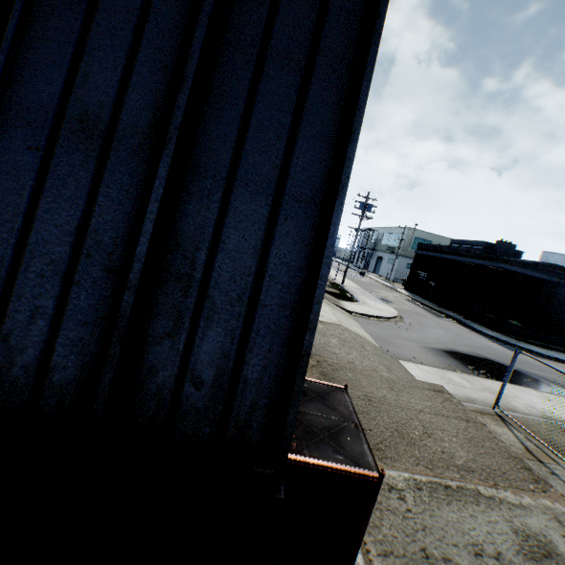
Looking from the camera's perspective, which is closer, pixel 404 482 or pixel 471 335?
pixel 404 482

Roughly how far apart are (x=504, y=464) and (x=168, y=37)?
867 cm

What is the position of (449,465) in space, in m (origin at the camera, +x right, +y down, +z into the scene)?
(3.14, 3.44, 5.65)

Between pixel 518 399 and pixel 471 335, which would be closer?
pixel 518 399

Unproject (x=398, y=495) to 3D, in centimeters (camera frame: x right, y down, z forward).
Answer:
(179, 326, 464)

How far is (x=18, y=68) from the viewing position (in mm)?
2458

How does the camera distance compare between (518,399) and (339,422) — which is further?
(518,399)

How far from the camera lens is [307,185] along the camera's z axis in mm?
2652

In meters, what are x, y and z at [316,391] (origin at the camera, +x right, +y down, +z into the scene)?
(0.54, 1.70, 4.78)

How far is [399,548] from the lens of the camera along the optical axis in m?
3.79

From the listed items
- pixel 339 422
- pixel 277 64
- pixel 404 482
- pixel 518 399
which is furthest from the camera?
pixel 518 399

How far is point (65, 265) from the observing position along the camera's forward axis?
2429 mm

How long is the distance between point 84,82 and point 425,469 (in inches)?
278

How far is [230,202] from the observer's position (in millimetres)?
2577

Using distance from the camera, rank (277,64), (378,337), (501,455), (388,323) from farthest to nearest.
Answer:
(388,323)
(378,337)
(501,455)
(277,64)

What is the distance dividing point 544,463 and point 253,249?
9673mm

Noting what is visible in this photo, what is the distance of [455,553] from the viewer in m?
3.89

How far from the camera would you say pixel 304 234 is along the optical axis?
263 centimetres

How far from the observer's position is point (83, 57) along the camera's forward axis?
2512 millimetres

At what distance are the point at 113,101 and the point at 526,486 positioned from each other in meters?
8.49

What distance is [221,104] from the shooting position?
261cm

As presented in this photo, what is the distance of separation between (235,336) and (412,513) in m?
4.09

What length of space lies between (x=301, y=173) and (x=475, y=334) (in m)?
26.8
